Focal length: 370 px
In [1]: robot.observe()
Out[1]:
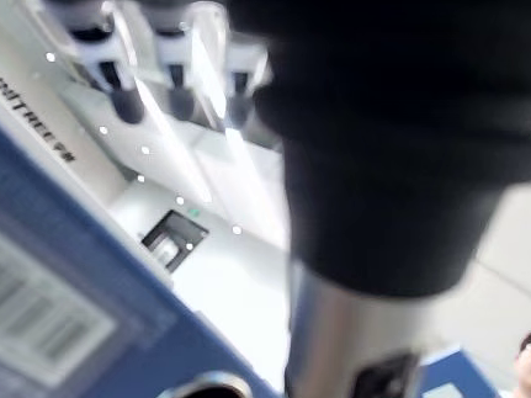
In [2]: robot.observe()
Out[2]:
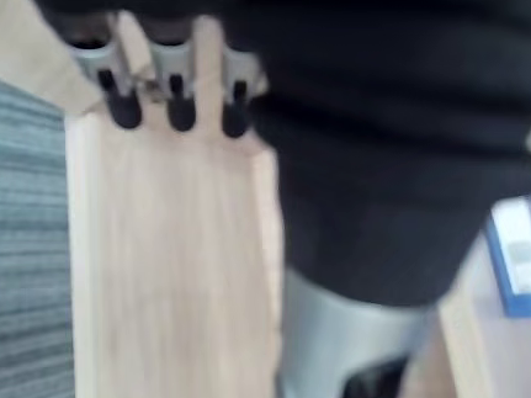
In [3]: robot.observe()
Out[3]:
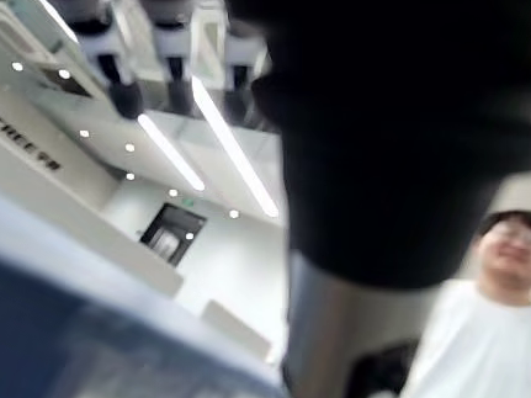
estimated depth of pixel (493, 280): 96.7cm.
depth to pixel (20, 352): 7.8cm.
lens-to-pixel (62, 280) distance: 8.6cm.
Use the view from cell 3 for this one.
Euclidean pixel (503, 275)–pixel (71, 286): 106.8cm.
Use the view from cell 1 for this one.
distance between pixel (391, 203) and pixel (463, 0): 2.5cm.
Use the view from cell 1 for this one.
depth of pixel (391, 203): 5.4cm.
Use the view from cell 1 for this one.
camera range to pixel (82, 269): 6.1cm.
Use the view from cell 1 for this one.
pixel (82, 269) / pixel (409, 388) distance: 7.3cm.
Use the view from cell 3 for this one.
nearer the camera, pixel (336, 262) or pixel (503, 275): Pixel (336, 262).
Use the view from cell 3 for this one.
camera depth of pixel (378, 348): 6.1cm.
